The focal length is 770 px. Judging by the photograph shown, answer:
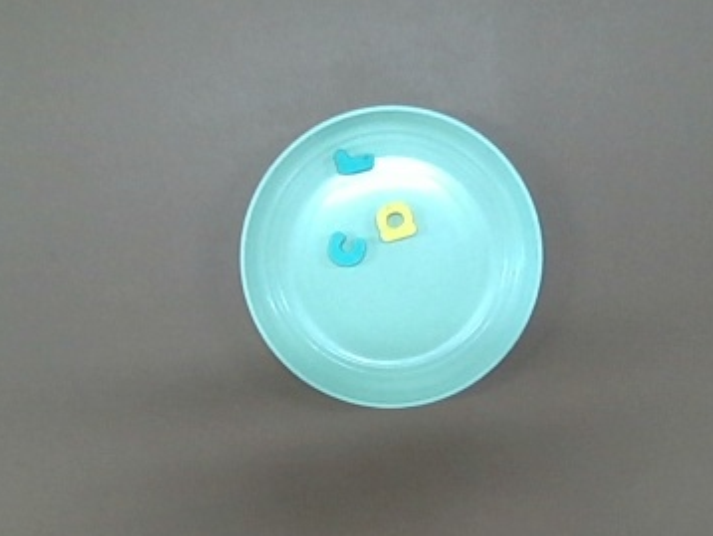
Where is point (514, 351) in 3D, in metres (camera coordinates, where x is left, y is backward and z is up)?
(-0.110, -0.538, -0.059)

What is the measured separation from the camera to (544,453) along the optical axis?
0.543 metres

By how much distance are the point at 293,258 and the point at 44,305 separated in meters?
0.180

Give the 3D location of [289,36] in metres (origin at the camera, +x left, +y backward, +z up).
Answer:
(0.044, -0.522, 0.152)

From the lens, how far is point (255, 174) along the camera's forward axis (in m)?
0.530

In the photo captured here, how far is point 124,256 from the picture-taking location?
0.535 meters

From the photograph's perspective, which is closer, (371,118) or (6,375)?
(371,118)

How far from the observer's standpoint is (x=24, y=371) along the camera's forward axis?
543mm

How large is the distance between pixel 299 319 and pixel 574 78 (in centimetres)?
24.3

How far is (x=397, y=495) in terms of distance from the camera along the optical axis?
547 mm

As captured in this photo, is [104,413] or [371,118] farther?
[104,413]

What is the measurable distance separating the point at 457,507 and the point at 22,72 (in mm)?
426

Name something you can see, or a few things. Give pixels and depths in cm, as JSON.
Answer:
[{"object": "green plate", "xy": [391, 337], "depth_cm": 53.2}]

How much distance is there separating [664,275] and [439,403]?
17.8cm

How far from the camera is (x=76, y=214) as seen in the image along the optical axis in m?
0.533

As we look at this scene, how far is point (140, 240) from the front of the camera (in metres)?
0.534

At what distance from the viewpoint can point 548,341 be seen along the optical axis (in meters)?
0.537
